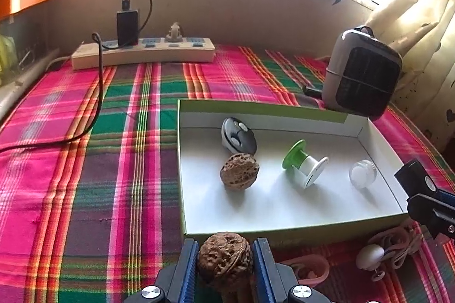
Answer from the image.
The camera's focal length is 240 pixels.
<question>If the power strip located at <146, 50> is struck on the side facing toward the brown walnut located at <224, 262>, which way does it get knocked from the camera's view, right or left?</question>
<answer>left</answer>
<question>If a pointer landed on the power strip located at <146, 50> when it was meant for the round black key fob located at <238, 136>, which direction would correct it, right or left?</question>
<answer>right</answer>
<question>Were the photo printed and hung upside down on a wall, which of the power strip located at <146, 50> or the brown walnut located at <224, 262> would be seen nearer the floor?</question>
<answer>the power strip</answer>
<question>Suppose the photo is turned upside down. Does the round black key fob located at <238, 136> end up nearer the bottom than the power strip located at <146, 50>?</question>
<answer>no</answer>
<question>Picture a shutter sliding down over the image from the top. Which gets covered first: the brown walnut located at <224, 262> or the round black key fob located at <238, 136>?</question>
<answer>the round black key fob</answer>
